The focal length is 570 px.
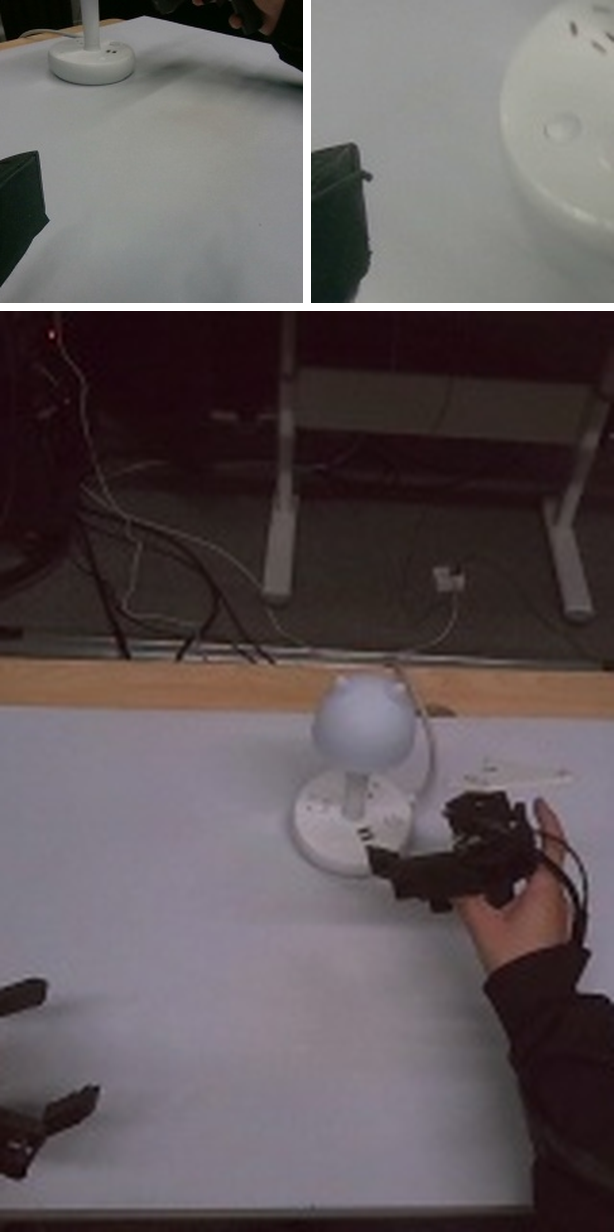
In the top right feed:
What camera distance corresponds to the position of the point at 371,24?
0.29 metres

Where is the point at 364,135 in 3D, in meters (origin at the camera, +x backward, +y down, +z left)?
(-0.247, -0.007, 0.039)

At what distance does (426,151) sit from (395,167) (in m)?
0.01

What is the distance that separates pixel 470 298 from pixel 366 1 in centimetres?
17.2

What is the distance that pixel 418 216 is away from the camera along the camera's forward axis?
0.22 m

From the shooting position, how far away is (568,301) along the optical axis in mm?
179

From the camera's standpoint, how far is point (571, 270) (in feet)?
0.60

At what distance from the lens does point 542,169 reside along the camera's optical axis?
0.17m

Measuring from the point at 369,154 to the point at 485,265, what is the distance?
73 millimetres

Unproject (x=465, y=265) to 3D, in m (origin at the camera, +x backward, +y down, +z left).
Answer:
(-0.198, 0.039, -0.002)

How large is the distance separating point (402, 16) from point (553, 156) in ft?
0.45

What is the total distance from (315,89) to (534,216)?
126mm

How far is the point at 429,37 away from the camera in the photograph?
0.27m

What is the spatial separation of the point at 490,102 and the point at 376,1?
9.8 cm

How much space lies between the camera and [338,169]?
85 mm

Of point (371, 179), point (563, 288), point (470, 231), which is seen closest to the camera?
point (563, 288)

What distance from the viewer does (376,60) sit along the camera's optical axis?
27.1 centimetres

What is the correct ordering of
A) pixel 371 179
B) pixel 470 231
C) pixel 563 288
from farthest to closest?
1. pixel 371 179
2. pixel 470 231
3. pixel 563 288

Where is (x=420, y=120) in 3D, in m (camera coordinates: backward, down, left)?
(-0.242, -0.013, 0.016)

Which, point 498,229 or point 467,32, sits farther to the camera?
point 467,32

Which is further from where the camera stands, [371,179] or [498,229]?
[371,179]

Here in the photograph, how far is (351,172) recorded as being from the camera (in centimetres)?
8.7
